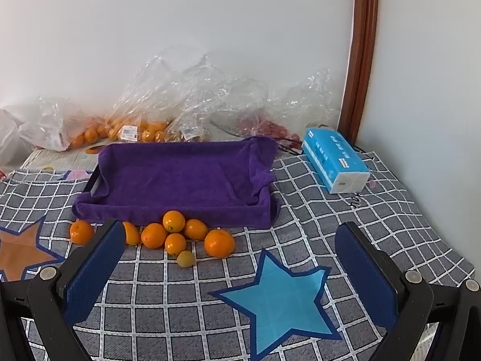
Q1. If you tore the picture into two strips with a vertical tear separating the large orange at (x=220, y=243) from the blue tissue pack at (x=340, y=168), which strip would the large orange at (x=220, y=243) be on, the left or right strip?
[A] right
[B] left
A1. B

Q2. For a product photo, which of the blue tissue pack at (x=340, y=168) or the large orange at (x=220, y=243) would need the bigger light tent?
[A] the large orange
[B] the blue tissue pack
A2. B

